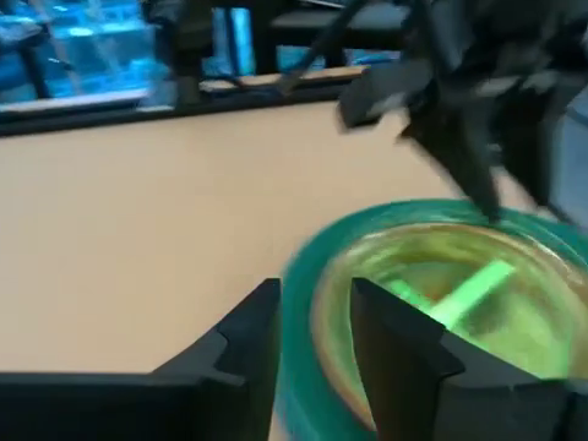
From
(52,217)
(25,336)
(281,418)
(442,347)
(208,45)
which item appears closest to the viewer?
(442,347)

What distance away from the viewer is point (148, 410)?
0.035 metres

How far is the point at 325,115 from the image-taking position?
619 millimetres

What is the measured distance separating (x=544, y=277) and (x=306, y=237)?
195mm

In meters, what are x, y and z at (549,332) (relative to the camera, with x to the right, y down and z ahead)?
(0.164, 0.072, 0.259)

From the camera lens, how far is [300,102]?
0.663m

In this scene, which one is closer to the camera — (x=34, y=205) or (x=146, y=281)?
(x=146, y=281)

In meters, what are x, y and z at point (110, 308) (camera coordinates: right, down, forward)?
(-0.153, 0.073, 0.323)

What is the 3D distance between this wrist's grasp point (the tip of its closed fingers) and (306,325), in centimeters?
15.4

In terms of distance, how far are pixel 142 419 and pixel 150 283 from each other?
0.332 meters

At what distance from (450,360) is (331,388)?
17.4 cm

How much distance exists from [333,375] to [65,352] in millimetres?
205

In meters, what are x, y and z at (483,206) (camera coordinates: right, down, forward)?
(0.117, -0.009, 0.250)

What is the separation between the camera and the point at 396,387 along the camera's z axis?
0.075 metres

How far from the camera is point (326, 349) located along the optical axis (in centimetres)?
24.2

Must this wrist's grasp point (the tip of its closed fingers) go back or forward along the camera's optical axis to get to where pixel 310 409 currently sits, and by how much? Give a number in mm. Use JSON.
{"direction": "forward", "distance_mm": 103}

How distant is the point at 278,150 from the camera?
1.755ft

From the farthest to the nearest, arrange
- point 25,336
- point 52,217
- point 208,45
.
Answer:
1. point 208,45
2. point 52,217
3. point 25,336

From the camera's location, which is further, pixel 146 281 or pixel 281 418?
pixel 146 281

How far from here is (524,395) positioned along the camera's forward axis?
4.3cm

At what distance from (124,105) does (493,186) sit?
605 millimetres

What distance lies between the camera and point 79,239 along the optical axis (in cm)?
39.7

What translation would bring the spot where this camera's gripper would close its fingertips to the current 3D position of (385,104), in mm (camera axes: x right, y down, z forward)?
(47, -87, 122)

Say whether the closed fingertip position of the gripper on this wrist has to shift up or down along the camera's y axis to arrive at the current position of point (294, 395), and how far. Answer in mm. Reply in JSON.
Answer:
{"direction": "down", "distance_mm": 78}

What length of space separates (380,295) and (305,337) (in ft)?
0.545

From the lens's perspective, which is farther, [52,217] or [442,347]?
[52,217]

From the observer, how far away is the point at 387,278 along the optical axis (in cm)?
29.5
